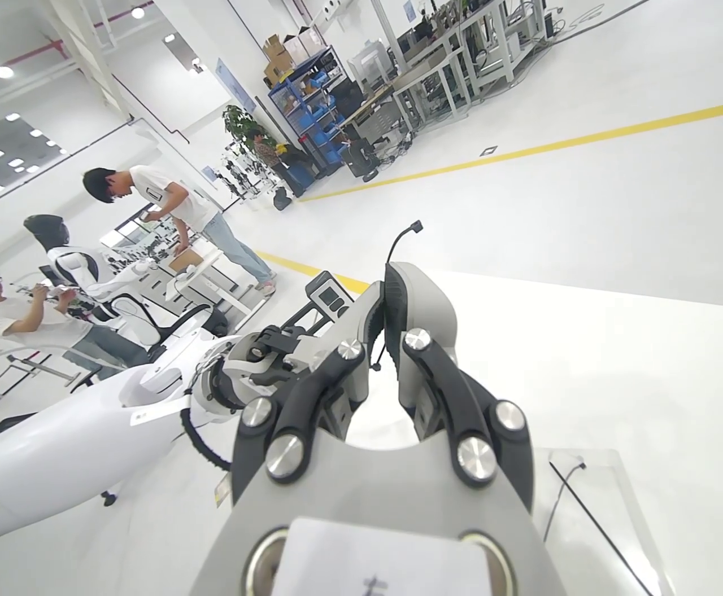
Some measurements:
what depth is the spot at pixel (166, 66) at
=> 15.2 ft
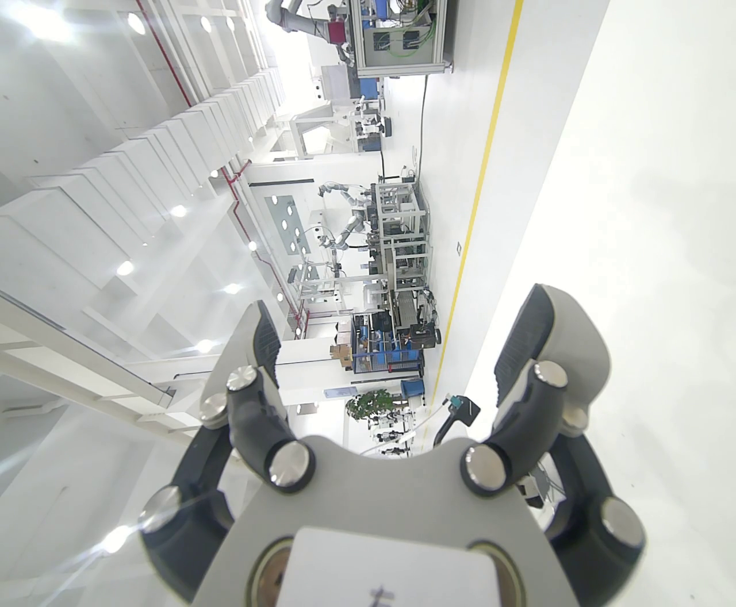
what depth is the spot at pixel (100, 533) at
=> 10.6 ft
